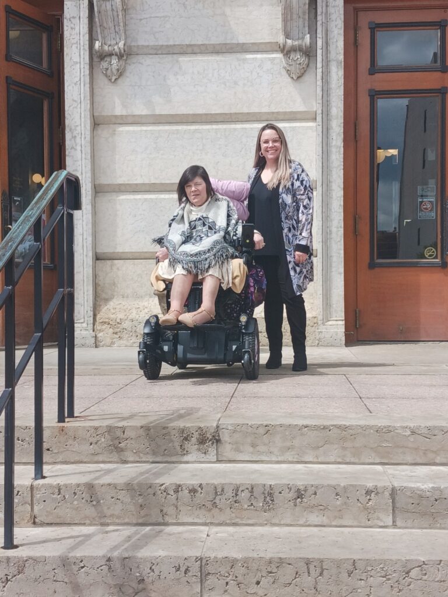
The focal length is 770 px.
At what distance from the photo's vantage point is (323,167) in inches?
290

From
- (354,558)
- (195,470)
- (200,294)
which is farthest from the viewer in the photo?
(200,294)

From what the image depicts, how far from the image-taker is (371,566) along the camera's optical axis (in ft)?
9.03

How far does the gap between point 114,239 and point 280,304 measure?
8.93ft

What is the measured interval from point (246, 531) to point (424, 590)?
2.35ft

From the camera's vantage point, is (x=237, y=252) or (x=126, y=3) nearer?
(x=237, y=252)

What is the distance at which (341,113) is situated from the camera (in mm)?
7344

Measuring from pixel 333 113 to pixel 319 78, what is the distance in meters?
0.36

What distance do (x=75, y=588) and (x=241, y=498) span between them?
0.74 m

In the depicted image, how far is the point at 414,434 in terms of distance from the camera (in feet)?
11.3

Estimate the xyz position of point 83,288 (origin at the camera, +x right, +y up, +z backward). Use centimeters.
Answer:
(-138, 9, -759)

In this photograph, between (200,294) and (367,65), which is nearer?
(200,294)

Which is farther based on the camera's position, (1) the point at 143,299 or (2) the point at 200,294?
(1) the point at 143,299

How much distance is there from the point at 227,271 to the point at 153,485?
2023 mm

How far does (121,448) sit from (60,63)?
5798 millimetres

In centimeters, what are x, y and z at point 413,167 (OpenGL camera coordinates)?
(191, 132, -774)

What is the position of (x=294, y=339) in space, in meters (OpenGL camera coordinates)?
(0.50, -0.29, -5.48)

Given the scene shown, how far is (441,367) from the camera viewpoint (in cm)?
580

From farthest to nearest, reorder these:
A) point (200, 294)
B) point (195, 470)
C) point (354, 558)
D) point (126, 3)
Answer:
point (126, 3) → point (200, 294) → point (195, 470) → point (354, 558)

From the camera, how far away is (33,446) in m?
3.61

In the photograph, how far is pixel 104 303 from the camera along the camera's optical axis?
7.70 metres

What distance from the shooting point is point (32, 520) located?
3270mm

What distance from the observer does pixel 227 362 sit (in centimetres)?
504
